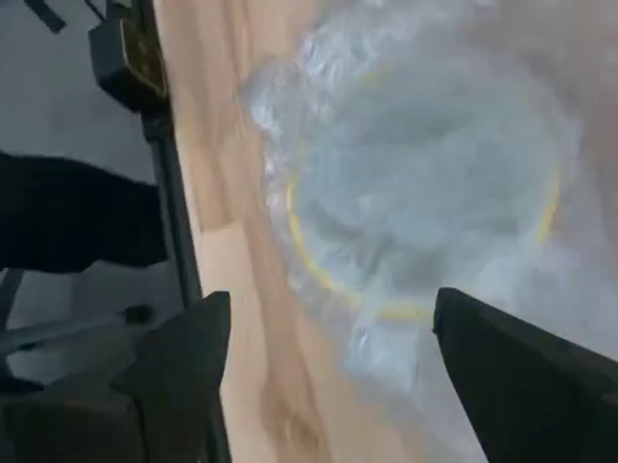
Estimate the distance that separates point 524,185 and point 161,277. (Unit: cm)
23.2 cm
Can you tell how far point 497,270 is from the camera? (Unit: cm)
23.2 cm
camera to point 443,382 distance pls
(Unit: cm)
22.6 cm
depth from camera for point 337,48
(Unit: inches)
11.3 in
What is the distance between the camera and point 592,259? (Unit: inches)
8.7 in
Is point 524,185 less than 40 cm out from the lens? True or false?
true
